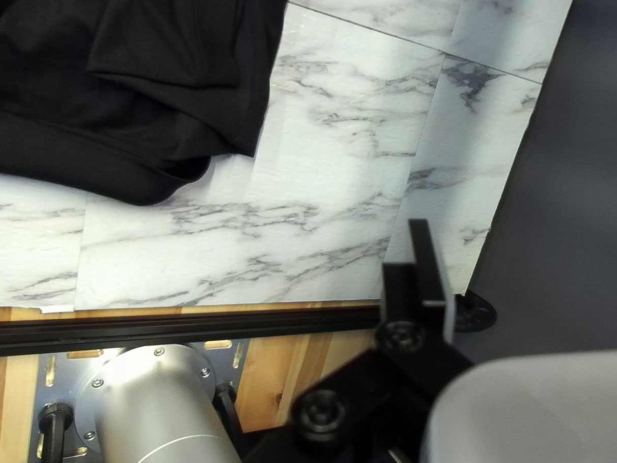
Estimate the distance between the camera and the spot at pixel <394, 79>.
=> About 51.1 centimetres.
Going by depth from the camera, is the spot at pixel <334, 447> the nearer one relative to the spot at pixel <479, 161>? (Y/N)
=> Y
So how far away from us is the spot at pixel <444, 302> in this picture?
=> Roughly 10.6 centimetres from the viewpoint.
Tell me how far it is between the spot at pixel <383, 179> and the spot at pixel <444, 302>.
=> The distance is about 45.6 centimetres.
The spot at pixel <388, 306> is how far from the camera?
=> The camera is 11.6 centimetres from the spot at pixel <388, 306>.
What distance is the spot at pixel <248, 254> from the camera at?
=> 51.4 centimetres.
